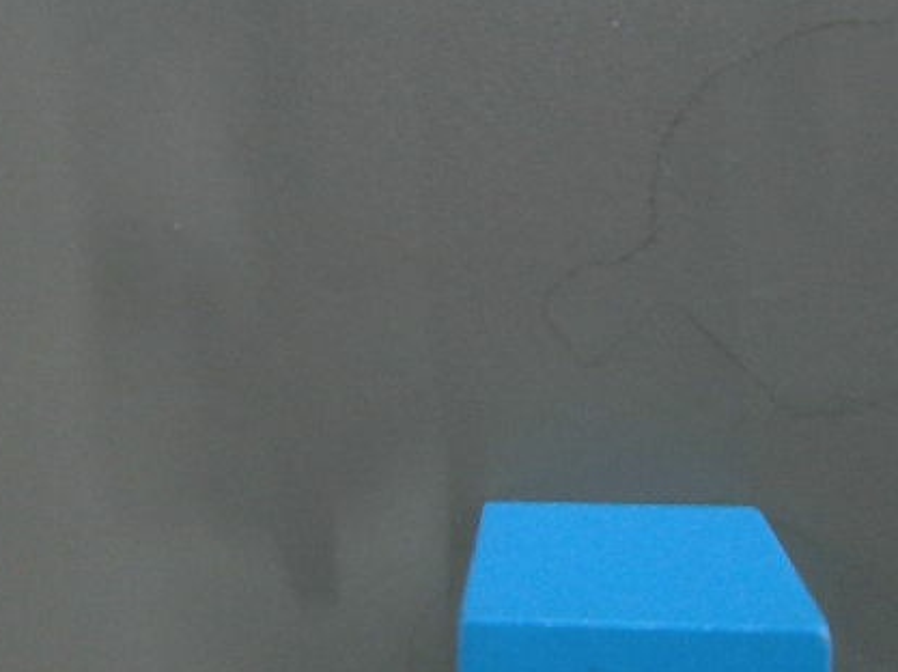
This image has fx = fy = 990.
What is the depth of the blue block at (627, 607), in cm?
13.8
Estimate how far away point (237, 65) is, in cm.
18.4
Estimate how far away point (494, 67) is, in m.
0.183
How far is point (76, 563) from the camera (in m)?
0.187
